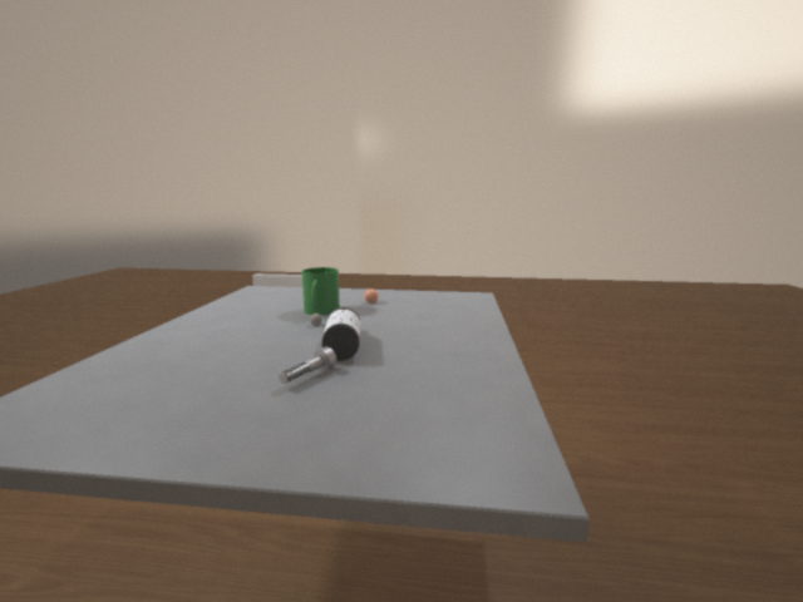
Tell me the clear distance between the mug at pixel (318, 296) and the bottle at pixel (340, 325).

about 4.1 inches

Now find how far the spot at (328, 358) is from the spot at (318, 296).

about 13.9 inches

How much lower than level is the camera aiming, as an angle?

about 15 degrees

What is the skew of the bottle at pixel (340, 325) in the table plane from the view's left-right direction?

about 85 degrees

